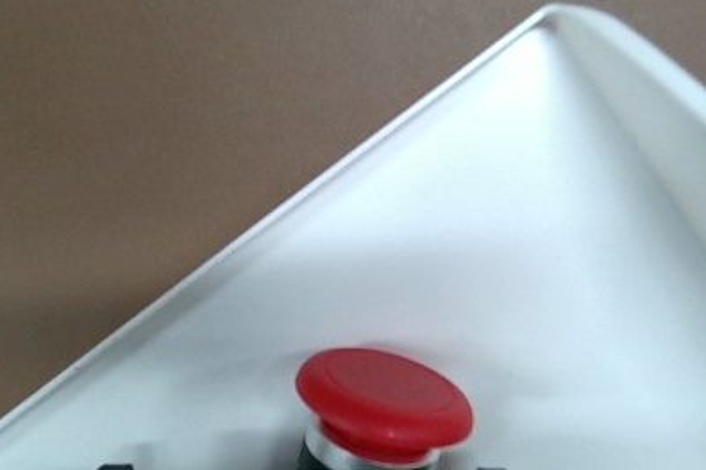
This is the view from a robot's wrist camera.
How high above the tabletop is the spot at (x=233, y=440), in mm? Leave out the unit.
148

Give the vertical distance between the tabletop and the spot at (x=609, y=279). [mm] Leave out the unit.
147

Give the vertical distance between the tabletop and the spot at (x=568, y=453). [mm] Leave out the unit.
147

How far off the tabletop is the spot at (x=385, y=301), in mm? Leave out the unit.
147

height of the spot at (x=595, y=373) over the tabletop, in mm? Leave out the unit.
147

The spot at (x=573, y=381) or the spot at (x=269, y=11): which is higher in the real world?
spot at (x=573, y=381)

